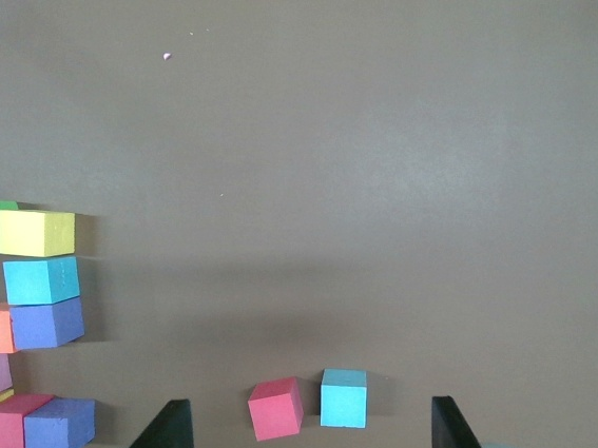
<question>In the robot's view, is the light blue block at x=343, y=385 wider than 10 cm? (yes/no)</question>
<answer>no</answer>
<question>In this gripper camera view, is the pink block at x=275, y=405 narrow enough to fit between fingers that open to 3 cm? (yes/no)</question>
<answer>no</answer>
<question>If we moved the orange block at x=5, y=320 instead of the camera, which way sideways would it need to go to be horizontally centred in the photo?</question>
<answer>right</answer>
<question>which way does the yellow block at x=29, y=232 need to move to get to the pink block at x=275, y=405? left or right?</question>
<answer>right</answer>
